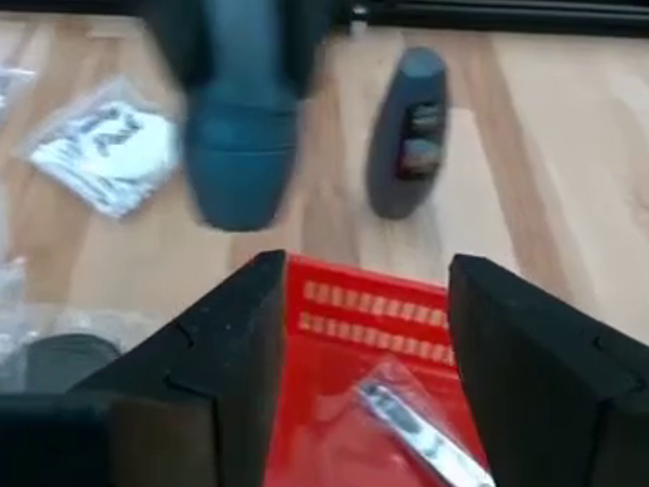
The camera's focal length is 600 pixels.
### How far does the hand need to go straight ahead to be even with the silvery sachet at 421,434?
12.2 cm

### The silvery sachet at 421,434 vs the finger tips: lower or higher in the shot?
Lower

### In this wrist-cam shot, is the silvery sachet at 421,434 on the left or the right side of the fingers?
Right

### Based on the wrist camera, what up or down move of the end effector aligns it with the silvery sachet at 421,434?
15.8 cm down

